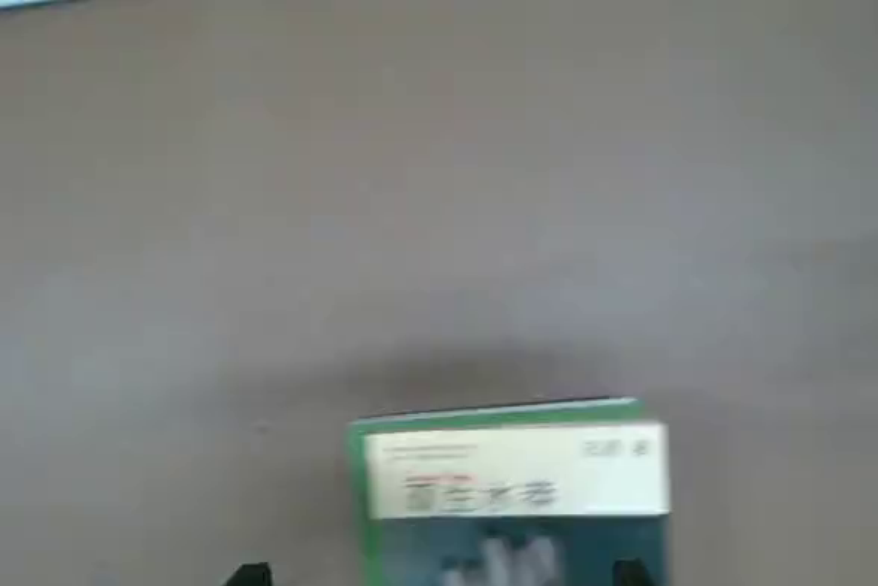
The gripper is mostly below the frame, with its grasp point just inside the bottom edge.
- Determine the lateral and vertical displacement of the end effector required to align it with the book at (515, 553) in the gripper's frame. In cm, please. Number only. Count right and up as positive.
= +3, -8
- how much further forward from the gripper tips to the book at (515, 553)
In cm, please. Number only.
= 17
